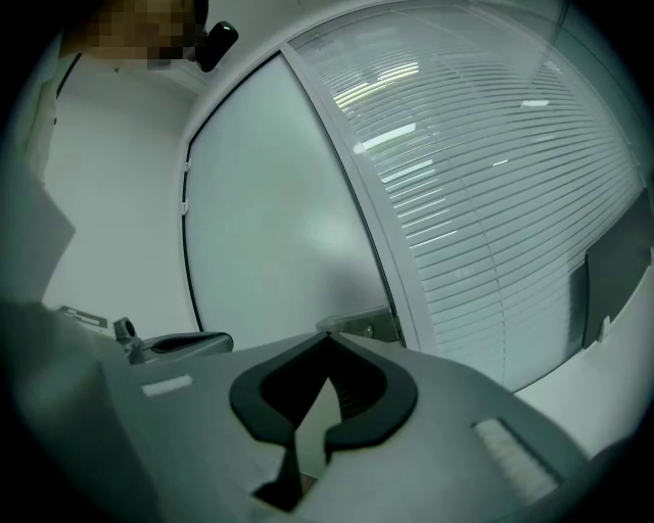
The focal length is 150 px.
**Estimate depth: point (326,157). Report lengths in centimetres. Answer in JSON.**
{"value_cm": 32.9}

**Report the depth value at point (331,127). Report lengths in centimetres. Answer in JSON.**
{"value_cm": 29.2}

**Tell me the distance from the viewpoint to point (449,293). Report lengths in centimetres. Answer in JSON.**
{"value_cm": 23.6}

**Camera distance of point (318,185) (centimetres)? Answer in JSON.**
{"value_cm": 33.9}

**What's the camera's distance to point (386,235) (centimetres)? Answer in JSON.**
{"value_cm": 26.0}

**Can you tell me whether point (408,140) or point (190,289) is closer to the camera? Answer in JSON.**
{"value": "point (408,140)"}

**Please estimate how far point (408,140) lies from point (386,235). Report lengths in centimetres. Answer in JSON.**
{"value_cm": 20.8}

